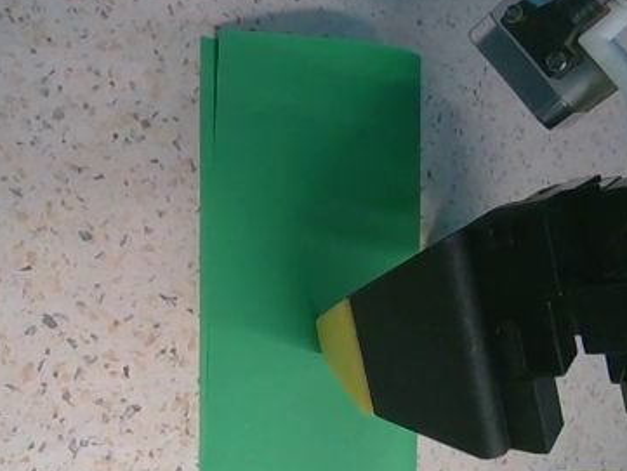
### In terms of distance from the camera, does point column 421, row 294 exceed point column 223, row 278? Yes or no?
No

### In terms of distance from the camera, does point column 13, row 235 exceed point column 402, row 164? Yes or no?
No

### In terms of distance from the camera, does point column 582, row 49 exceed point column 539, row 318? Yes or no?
Yes

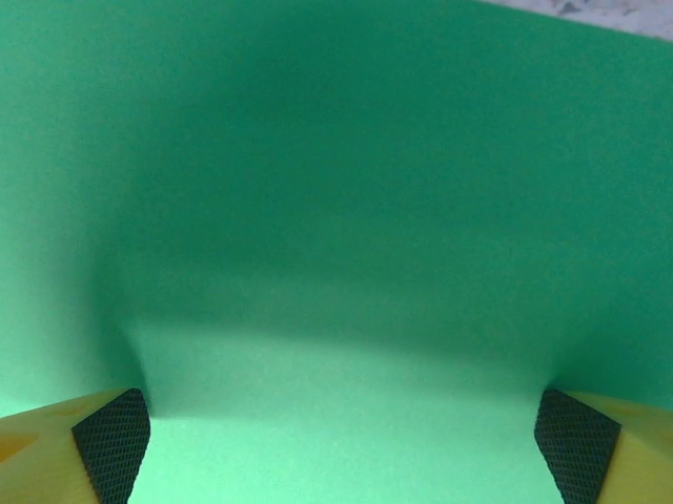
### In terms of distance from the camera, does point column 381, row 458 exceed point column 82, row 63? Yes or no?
Yes

